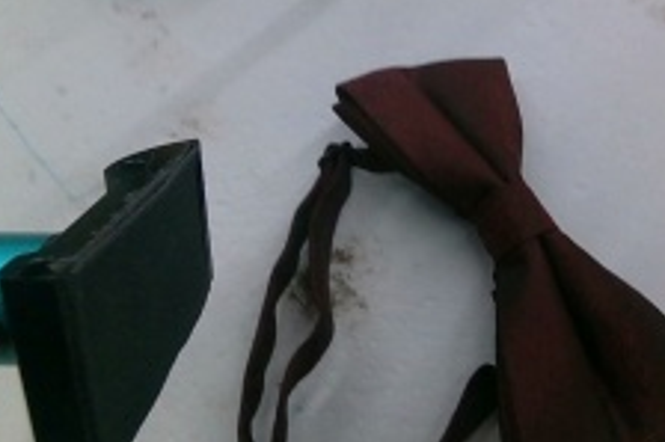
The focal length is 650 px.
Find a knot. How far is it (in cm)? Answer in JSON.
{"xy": [512, 218], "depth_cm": 16.5}
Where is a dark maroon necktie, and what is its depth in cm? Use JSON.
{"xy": [598, 387], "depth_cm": 14.9}
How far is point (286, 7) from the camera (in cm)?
23.7
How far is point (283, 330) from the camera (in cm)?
18.1
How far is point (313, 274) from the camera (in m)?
0.177
